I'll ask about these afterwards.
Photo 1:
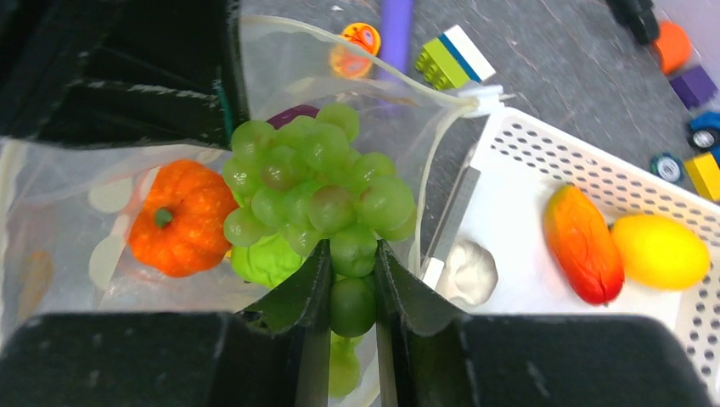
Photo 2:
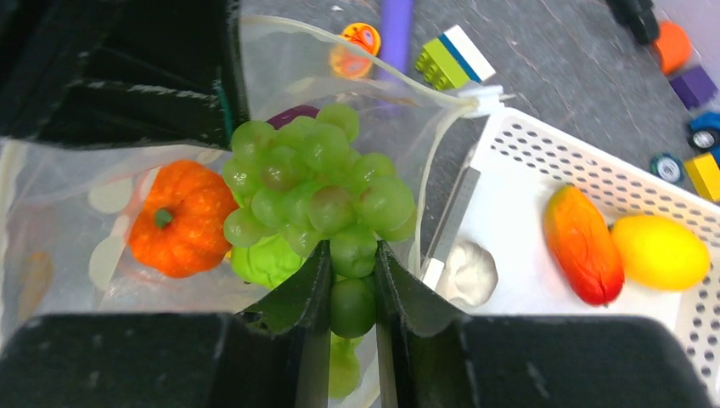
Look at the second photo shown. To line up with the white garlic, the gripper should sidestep right.
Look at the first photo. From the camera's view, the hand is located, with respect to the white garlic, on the left.
